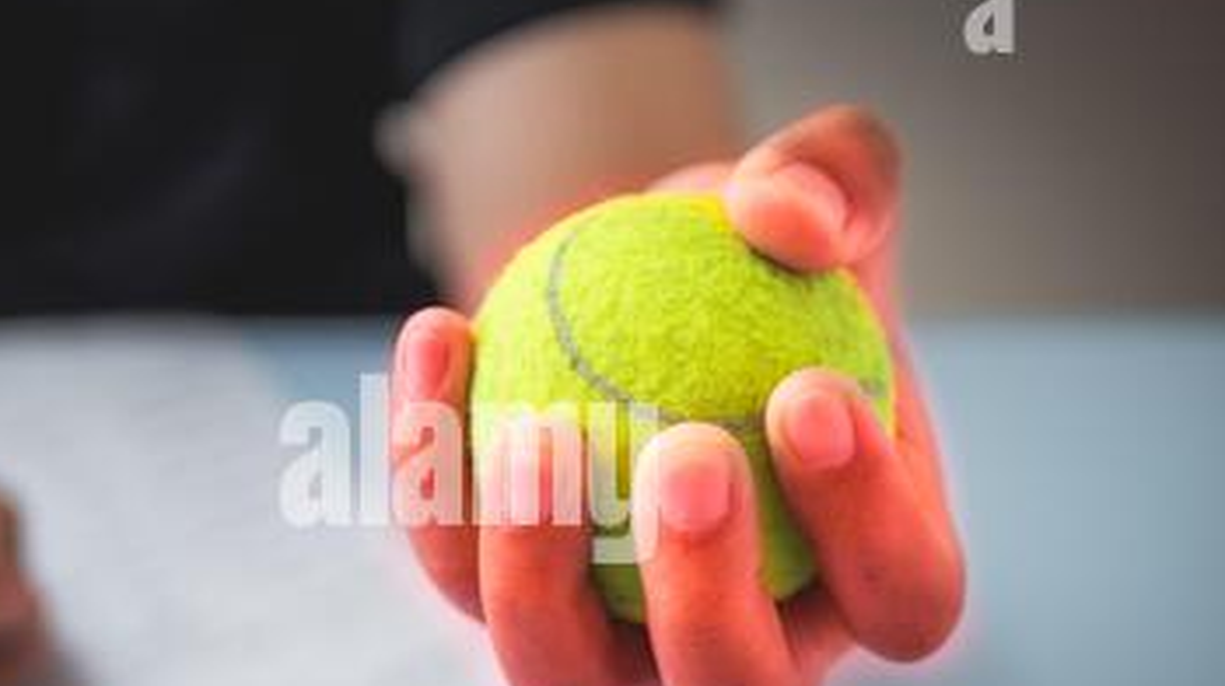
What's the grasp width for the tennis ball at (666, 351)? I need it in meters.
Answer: 0.066
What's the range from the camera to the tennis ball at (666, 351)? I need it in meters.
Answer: 0.381
